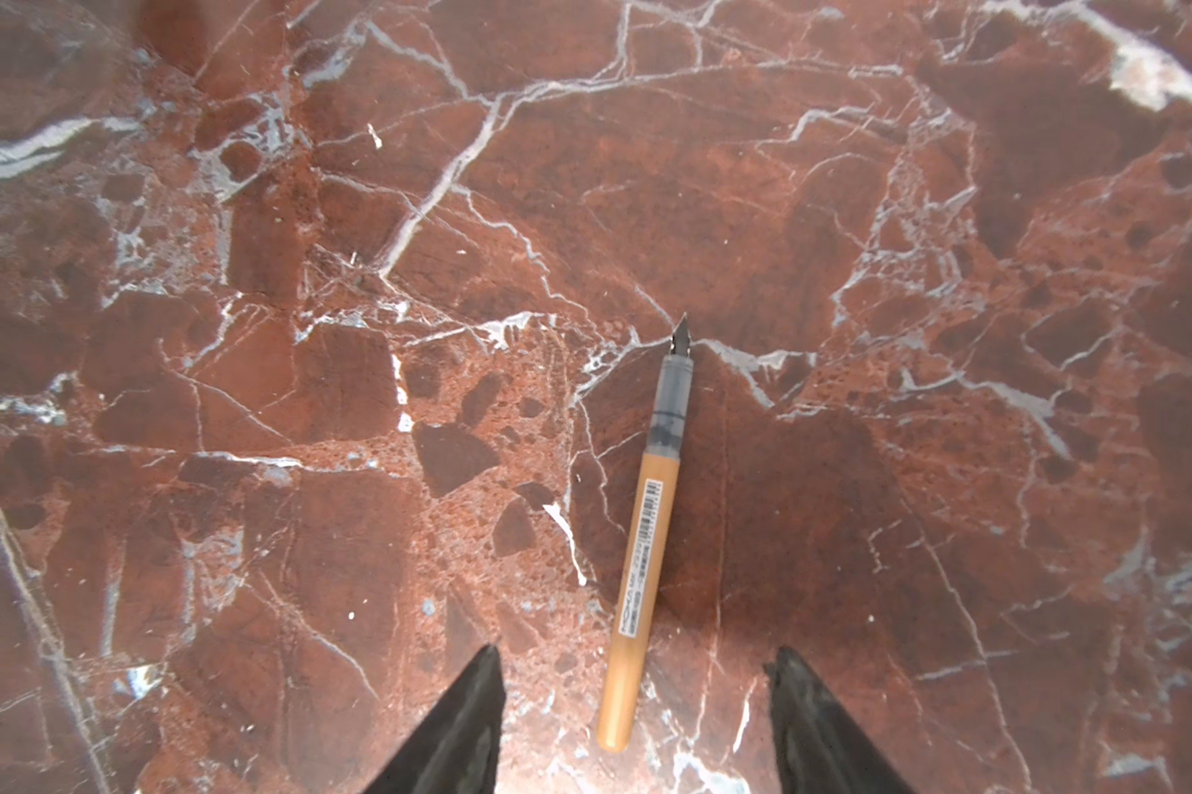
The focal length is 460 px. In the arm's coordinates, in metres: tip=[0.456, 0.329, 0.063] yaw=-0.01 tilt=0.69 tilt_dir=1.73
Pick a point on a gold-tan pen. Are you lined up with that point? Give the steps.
Gold-tan pen: pixel (657, 475)
Going straight down, the gripper lands at: (643, 623)
Gap right in the image ≈ 0.005 m
Gap up in the image ≈ 0.040 m
Image right, in the arm's axes = (cos(yaw), sin(yaw)) = (cos(-0.01), sin(-0.01)) = (1.000, -0.010)
Image up, in the arm's axes = (-sin(yaw), cos(yaw)) = (0.010, 1.000)
Move = gap right × image right + gap up × image up = 0.005 × (1.000, -0.010) + 0.040 × (0.010, 1.000) = (0.005, 0.040) m
Goal = tip + move = (0.456, 0.329) + (0.005, 0.040) = (0.461, 0.369) m
Distance to move = √(0.005² + 0.040²) = 0.040 m
Lined up (within 0.02 m)? 0.040 ≥ 0.02, so no
